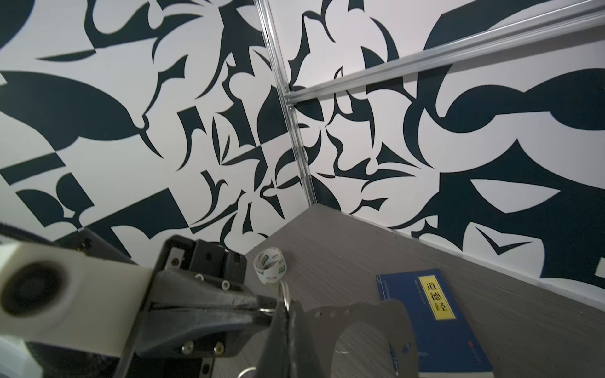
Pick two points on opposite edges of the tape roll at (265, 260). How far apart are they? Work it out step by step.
Actual size ≈ 9.9 cm
Opposite edges: (265, 249), (275, 282)
Size in pixels = √((275 − 265)² + (282 − 249)²) = 34 px
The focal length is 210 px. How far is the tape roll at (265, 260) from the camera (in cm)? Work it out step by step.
Distance = focal length × actual size ÷ size in pixels = 210 × 9.9 ÷ 34 = 61.1 cm
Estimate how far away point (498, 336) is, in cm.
34.6
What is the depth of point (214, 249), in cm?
18.5
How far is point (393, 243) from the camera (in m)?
0.58
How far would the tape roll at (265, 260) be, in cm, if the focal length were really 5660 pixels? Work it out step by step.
Distance = focal length × actual size ÷ size in pixels = 5660 × 9.9 ÷ 34 = 1648.1 cm
